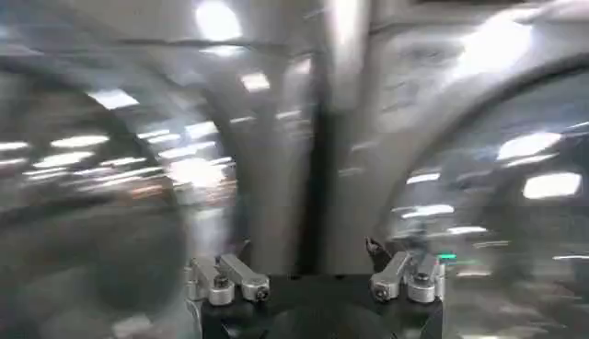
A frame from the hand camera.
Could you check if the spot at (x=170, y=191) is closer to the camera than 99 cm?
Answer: Yes
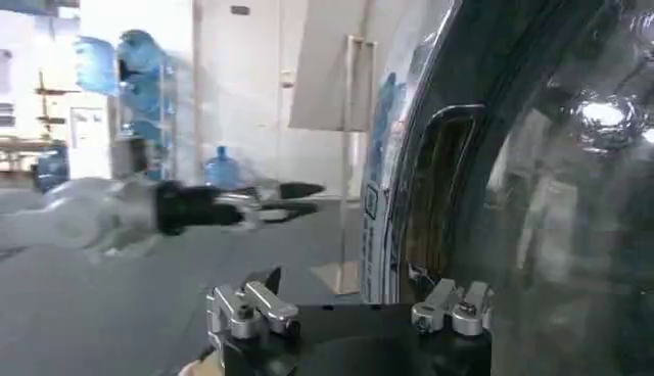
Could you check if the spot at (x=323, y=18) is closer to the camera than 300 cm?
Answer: Yes
